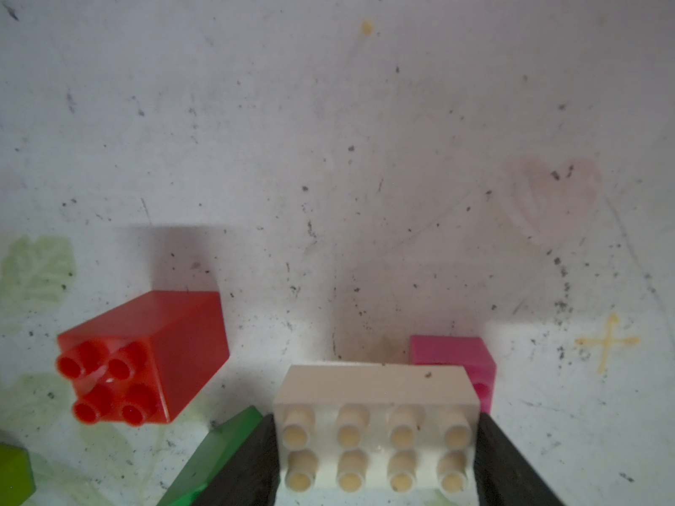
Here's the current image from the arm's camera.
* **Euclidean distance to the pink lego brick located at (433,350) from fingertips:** 3.6 centimeters
